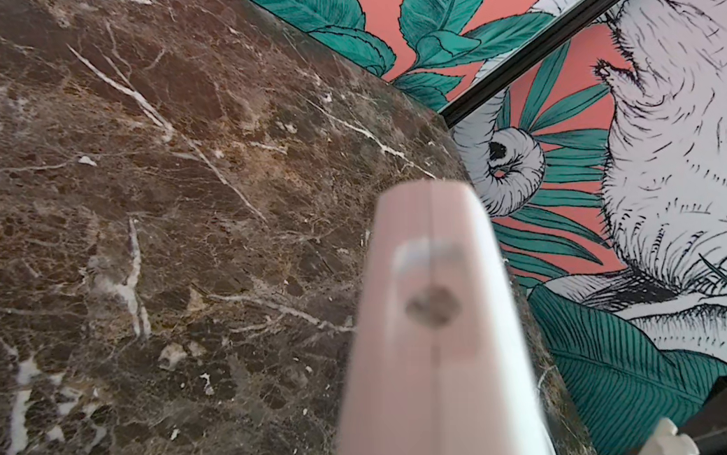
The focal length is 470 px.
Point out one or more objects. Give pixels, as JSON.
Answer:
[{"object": "remote", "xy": [435, 405]}]

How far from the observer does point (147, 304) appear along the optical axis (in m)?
0.30

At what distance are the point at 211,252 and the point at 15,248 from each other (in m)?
0.11

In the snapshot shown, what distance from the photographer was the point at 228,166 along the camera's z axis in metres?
0.40

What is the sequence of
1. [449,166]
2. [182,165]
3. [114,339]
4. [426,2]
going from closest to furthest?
[114,339], [182,165], [426,2], [449,166]

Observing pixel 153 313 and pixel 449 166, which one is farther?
pixel 449 166

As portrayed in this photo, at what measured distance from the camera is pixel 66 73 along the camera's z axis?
1.091 ft

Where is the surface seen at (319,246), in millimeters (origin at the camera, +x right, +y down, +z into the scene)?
(-36, 14, 436)

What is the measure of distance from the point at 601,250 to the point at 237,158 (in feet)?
2.06

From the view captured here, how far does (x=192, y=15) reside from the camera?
0.46 metres

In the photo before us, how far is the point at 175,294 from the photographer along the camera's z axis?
0.32 meters

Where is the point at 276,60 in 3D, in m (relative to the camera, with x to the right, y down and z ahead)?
(-0.093, -0.175, 0.534)

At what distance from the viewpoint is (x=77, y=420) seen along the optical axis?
25.0cm

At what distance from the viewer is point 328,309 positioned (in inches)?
16.07

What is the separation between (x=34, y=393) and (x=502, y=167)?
2.619 feet

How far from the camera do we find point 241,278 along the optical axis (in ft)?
1.17

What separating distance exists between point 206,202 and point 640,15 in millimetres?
788

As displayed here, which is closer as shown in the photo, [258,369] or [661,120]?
[258,369]
